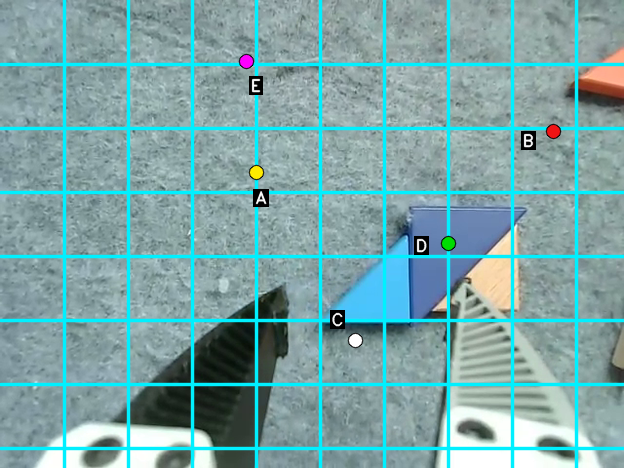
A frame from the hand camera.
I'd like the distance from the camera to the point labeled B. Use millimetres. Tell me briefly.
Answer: 188mm from the camera.
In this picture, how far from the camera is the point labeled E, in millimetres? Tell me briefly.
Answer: Close to 186mm.
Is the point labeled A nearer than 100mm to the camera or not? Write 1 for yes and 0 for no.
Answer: 0
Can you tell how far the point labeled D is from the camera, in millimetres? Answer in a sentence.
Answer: I'd say 173mm.
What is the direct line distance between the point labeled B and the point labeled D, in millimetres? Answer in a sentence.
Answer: My estimate is 70mm.
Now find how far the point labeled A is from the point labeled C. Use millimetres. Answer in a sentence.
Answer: My estimate is 80mm.
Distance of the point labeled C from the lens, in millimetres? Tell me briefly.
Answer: Depth: 177mm.
